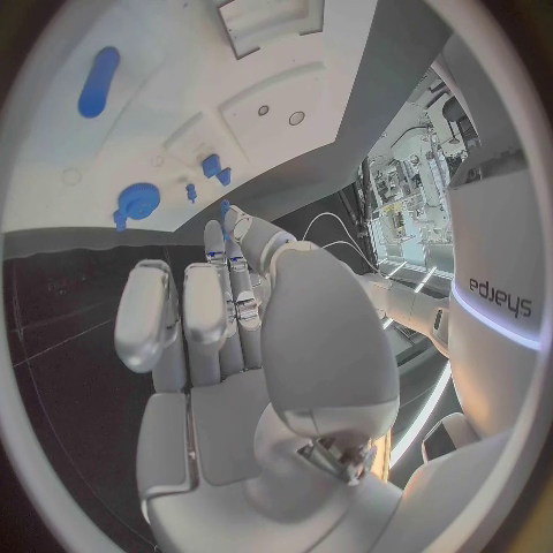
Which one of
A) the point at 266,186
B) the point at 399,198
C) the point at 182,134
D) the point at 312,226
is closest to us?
the point at 182,134

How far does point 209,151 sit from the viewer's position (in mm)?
161

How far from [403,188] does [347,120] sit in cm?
375.7

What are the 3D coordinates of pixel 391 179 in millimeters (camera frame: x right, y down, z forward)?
(2737, -1766, 2640)

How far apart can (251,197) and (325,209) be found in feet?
1.439

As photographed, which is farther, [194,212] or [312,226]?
[312,226]

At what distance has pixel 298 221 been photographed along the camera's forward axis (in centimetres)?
68.7

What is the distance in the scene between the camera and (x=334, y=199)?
26.42 inches

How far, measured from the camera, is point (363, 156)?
34.2cm

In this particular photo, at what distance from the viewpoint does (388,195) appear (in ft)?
9.073

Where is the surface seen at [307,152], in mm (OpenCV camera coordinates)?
(70, -191, 260)

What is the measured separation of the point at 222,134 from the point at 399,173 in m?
3.977

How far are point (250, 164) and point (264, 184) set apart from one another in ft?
0.344

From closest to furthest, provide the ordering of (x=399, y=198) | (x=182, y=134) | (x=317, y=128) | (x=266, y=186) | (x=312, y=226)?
(x=182, y=134) < (x=317, y=128) < (x=266, y=186) < (x=312, y=226) < (x=399, y=198)

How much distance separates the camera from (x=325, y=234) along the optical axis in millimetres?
688

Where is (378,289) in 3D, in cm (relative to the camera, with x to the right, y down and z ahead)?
(32.5, 3.4, 40.3)

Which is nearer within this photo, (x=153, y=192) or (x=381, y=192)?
(x=153, y=192)

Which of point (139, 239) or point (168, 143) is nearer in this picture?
point (168, 143)

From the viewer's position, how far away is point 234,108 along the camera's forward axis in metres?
0.121

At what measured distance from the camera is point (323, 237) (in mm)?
689

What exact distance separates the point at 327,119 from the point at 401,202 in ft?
12.124

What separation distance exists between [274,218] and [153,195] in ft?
1.807

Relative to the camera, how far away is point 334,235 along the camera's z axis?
27.02 inches
